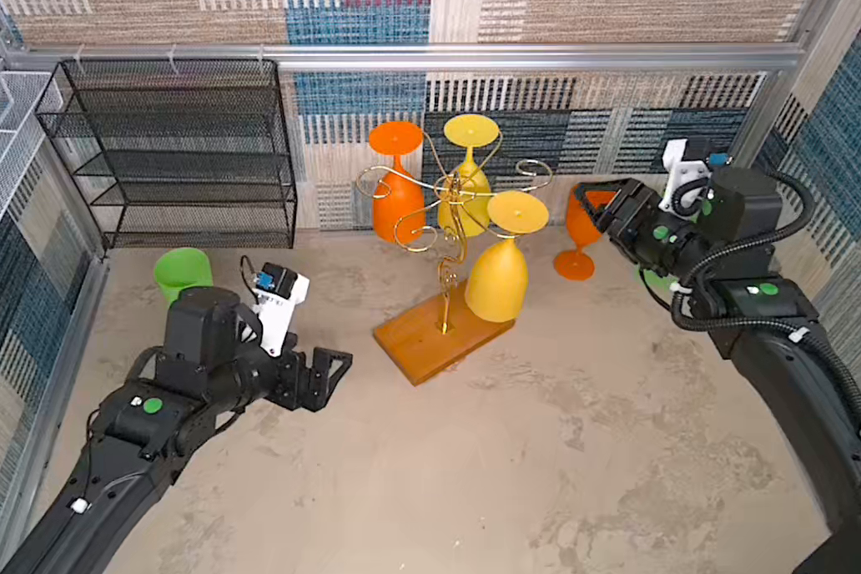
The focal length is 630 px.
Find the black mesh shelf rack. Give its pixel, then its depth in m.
(168, 153), 1.130 m
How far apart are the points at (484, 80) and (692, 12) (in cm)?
32.1
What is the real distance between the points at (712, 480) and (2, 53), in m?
1.21
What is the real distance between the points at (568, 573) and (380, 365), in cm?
41.5
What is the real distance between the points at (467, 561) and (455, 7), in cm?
78.8
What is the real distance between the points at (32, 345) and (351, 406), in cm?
53.6
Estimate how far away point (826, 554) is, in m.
0.46
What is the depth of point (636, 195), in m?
0.70
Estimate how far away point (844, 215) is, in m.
0.91
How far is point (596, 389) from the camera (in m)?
1.02
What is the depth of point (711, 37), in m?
0.99
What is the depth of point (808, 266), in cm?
99.9
